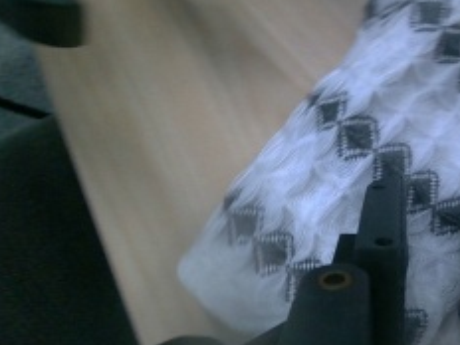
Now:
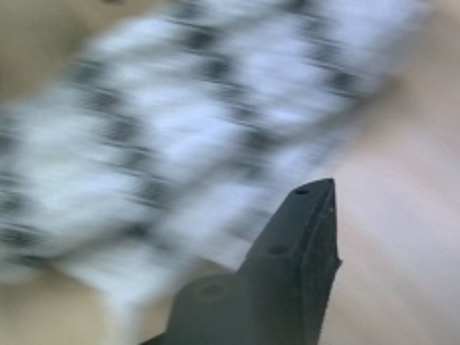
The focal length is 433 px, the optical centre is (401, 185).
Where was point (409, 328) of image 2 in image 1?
out of view
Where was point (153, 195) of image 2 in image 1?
moved
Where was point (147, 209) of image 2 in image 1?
moved
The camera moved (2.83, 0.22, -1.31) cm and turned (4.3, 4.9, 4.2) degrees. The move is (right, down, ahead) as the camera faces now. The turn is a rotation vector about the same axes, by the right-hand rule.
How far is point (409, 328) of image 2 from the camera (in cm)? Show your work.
Same point in image 1: out of view, so can't triangulate
Depth by eye ≈ 12.5 cm
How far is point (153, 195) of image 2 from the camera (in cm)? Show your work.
Same point in image 1: it moved, so can't triangulate
Depth by eye ≈ 13.5 cm
